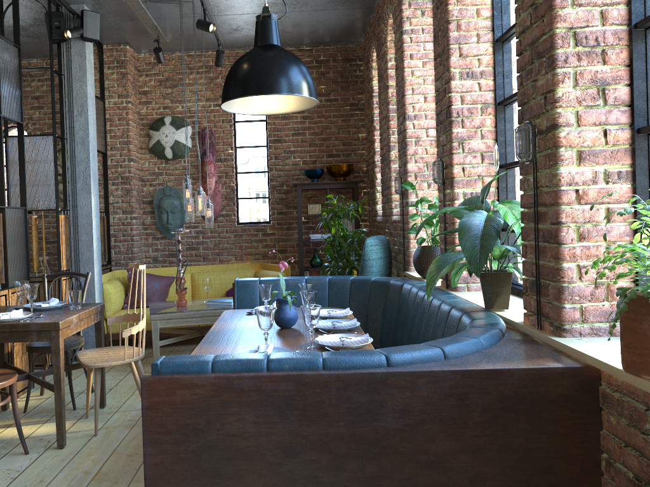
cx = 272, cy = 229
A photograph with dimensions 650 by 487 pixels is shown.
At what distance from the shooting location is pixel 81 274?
4.29 meters

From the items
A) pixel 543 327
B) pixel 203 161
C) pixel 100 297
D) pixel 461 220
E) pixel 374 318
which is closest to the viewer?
pixel 543 327

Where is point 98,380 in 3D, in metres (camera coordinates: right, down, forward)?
(-1.04, 0.91, 3.36)

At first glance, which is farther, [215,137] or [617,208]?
[215,137]

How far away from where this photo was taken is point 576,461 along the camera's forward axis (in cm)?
164

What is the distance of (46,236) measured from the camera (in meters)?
6.76

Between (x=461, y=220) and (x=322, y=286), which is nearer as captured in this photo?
(x=461, y=220)

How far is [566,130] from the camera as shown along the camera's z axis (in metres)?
1.85

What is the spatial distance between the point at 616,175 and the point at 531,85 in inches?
17.0

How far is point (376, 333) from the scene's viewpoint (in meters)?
3.78

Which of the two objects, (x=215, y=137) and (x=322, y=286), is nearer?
(x=322, y=286)

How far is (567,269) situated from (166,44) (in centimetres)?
555

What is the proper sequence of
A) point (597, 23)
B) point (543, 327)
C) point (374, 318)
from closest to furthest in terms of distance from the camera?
1. point (597, 23)
2. point (543, 327)
3. point (374, 318)

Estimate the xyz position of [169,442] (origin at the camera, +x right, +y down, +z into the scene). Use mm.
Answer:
(-307, 644, 1688)

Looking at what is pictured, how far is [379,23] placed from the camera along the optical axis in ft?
17.4

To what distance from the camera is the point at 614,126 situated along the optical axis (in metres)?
1.86

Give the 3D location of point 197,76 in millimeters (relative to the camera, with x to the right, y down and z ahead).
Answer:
(-889, -1822, 6668)

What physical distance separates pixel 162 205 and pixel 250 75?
4046 mm

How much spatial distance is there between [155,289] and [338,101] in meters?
3.02

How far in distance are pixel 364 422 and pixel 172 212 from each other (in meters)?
5.21

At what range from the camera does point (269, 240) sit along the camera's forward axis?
21.9ft

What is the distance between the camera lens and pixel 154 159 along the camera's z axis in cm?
670

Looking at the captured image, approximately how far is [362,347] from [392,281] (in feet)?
4.32
